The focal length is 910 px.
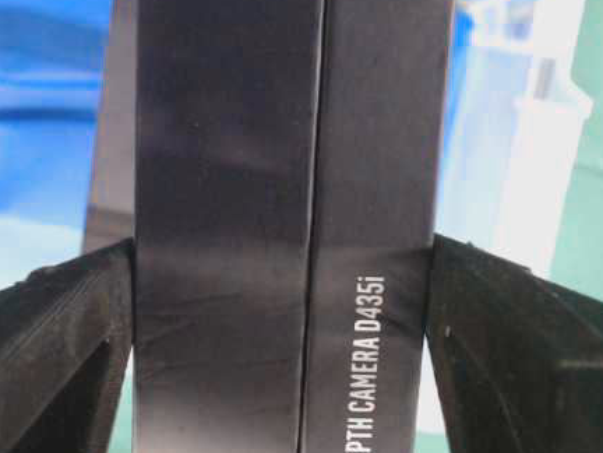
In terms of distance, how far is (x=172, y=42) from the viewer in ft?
0.426

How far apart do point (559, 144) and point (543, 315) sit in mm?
255

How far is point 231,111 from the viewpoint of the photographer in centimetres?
13.4

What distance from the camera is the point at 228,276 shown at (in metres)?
0.147

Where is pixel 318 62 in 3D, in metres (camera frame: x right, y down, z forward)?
(0.003, -0.024, 0.134)

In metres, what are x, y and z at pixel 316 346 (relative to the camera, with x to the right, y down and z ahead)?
(0.002, 0.020, 0.152)

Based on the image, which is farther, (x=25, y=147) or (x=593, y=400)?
(x=25, y=147)

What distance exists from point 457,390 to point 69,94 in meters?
0.438

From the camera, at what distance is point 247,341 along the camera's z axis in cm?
15.3

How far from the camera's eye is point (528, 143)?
34.2 cm

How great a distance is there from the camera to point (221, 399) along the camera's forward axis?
0.159m

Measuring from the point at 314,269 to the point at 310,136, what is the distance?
23 mm

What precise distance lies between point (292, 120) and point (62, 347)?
5.4 cm

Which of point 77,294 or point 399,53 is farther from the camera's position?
point 399,53

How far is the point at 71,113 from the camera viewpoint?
0.527 meters

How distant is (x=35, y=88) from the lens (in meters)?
0.525

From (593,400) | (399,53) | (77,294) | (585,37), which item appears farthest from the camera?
(585,37)

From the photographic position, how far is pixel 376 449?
161 millimetres

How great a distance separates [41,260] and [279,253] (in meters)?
0.406

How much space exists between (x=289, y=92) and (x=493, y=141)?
0.258m

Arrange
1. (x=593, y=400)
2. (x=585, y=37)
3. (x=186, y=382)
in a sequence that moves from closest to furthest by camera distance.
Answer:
(x=593, y=400)
(x=186, y=382)
(x=585, y=37)

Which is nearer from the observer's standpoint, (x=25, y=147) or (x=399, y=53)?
(x=399, y=53)

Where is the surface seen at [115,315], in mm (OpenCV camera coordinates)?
(-26, 12, 127)
